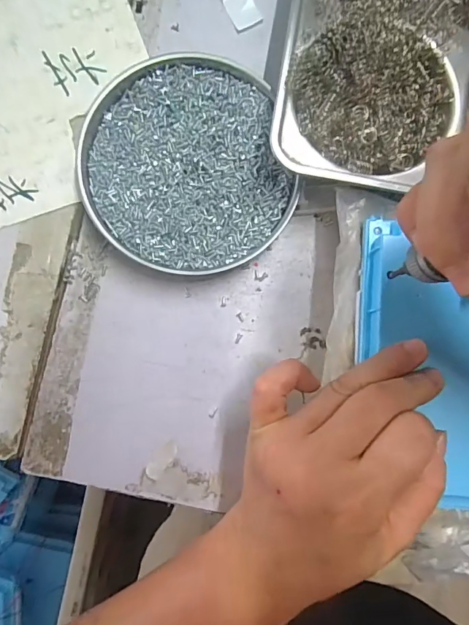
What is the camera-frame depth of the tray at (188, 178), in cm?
27.8
